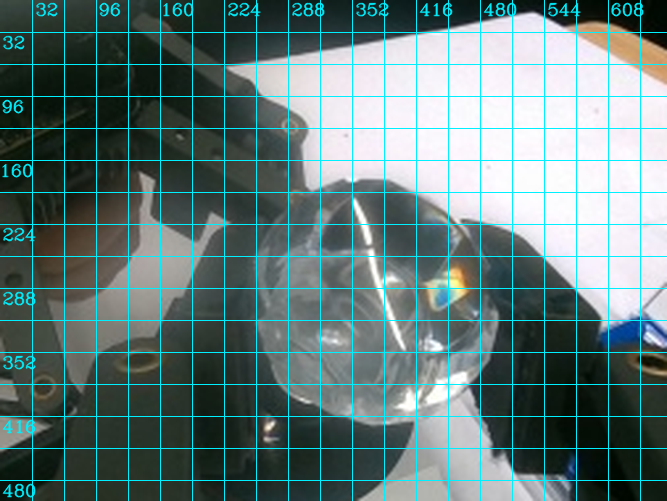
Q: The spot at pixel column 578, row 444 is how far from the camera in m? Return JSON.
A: {"result_m": 0.074}
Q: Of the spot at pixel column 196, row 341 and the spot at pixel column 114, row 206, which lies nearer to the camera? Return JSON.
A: {"result": "spot at pixel column 196, row 341"}
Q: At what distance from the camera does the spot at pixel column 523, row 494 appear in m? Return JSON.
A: {"result_m": 0.212}
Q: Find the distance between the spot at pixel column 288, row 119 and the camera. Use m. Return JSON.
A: {"result_m": 0.159}
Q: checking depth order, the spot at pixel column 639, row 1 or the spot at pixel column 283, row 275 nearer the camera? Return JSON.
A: {"result": "spot at pixel column 283, row 275"}
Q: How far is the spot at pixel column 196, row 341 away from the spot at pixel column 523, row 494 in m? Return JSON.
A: {"result_m": 0.182}
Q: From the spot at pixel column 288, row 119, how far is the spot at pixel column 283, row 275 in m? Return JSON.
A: {"result_m": 0.086}
